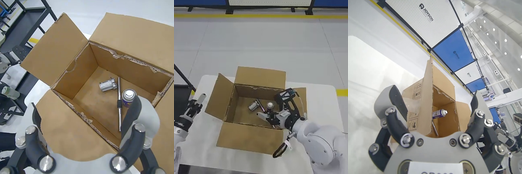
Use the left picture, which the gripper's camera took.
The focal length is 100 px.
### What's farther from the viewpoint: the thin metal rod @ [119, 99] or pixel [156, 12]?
pixel [156, 12]

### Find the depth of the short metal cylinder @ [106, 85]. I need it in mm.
417 mm

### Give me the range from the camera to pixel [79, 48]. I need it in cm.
37.9 cm

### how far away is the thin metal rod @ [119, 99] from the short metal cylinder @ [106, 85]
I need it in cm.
7.7 cm

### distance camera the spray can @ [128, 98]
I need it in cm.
31.8 cm

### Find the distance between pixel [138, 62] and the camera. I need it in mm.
288 mm

